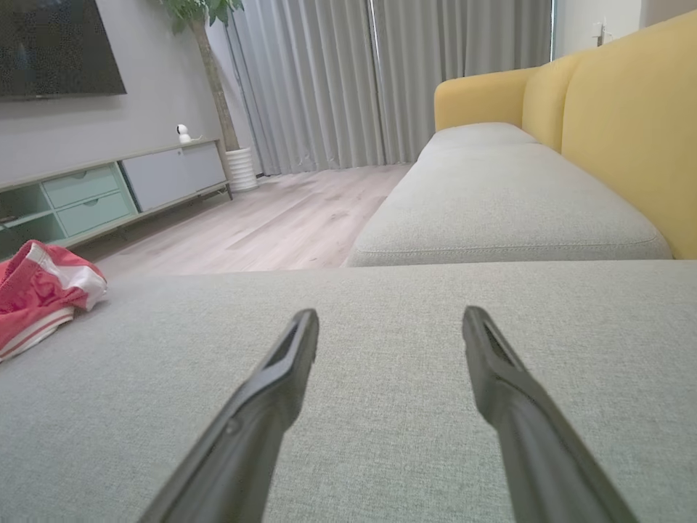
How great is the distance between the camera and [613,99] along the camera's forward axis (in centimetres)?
83.4

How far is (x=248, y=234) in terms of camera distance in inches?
84.61

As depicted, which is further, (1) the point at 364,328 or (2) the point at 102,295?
(2) the point at 102,295

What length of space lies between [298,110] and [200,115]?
38.80 inches

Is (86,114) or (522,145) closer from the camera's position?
(522,145)

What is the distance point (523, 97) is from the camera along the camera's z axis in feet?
7.86

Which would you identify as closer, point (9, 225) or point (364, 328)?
point (364, 328)

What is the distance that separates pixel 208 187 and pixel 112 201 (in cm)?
80.7

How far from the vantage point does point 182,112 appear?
3170mm

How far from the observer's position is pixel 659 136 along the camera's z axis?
23.58 inches

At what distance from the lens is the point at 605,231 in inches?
21.20

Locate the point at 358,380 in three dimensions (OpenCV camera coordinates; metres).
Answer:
(0.007, 0.089, 0.263)

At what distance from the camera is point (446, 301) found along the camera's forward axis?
34.6 cm

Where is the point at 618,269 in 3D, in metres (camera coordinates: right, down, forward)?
(0.298, 0.008, 0.364)

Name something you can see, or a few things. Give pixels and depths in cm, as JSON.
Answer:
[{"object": "garment", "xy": [0, 306], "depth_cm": 44.3}, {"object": "low TV cabinet", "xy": [79, 197], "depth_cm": 204.2}]

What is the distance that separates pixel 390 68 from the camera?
3.46 m

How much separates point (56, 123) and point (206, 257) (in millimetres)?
1325

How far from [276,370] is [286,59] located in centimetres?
420.1
